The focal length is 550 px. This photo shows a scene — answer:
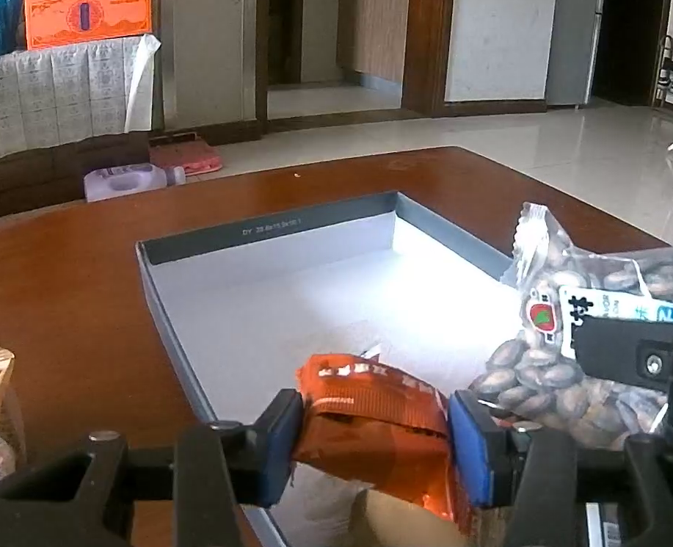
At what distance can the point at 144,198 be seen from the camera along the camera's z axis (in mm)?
434

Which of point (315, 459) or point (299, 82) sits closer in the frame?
point (315, 459)

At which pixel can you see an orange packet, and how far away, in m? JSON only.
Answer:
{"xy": [373, 406], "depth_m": 0.138}

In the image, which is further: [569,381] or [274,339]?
[274,339]

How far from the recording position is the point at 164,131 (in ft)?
6.631

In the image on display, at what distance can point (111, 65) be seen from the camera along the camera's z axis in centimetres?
145.5

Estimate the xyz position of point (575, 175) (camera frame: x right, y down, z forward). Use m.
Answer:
(0.964, -0.396, 2.029)

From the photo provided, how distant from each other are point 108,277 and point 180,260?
0.069 meters

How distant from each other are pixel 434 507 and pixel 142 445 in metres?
0.128

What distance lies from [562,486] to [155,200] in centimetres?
41.0

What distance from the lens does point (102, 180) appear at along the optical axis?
5.024ft

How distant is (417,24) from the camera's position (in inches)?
101.36

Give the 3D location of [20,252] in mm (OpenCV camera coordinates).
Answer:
(-232, -15, 350)

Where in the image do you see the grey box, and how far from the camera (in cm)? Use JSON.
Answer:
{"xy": [186, 252], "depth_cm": 28.6}

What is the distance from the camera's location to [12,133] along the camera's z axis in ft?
4.611

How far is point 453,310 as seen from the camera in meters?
0.288

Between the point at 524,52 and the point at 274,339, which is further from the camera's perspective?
the point at 524,52

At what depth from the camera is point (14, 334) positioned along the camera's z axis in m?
0.268

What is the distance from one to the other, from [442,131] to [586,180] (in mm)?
754
